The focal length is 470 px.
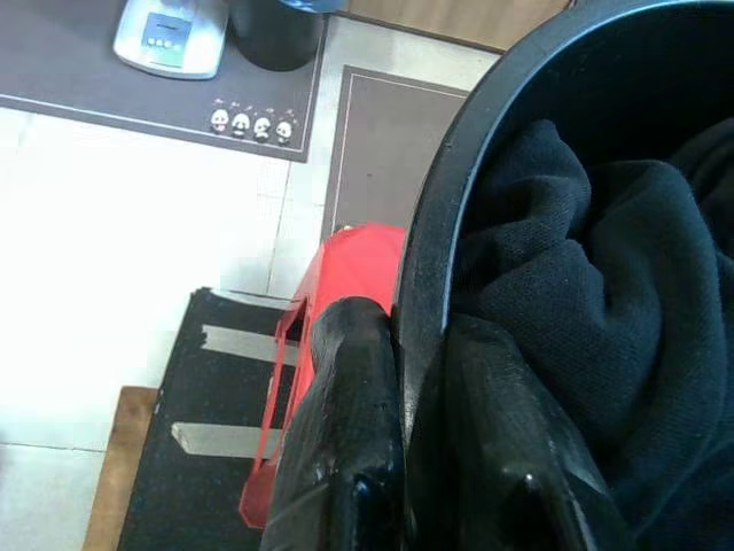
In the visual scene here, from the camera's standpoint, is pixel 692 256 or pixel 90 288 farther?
pixel 90 288

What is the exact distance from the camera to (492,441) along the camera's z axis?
2.36 inches

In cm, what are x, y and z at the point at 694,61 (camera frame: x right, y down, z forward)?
(10.8, -7.2, 15.1)

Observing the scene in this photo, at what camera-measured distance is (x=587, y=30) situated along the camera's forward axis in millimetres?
118

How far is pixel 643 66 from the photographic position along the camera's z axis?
0.477ft

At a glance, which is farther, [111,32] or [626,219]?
[111,32]

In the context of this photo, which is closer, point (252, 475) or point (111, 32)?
point (252, 475)

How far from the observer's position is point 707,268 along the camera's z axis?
0.344 ft

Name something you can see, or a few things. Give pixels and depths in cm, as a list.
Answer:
- scale (172, 33): 104.1 cm
- bucket (458, 207): 9.3 cm
- red stool (362, 262): 43.8 cm

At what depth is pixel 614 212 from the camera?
128 millimetres

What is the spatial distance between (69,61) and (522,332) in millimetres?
1194

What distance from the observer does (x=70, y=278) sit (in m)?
0.848

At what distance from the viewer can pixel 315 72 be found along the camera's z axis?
1.086 meters

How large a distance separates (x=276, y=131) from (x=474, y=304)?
1004mm

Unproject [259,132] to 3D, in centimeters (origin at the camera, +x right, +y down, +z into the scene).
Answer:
(-23.8, -32.0, 101.4)

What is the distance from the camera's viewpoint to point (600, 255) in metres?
0.118

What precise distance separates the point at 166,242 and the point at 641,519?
0.930 metres

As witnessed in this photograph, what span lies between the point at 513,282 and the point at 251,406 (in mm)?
697
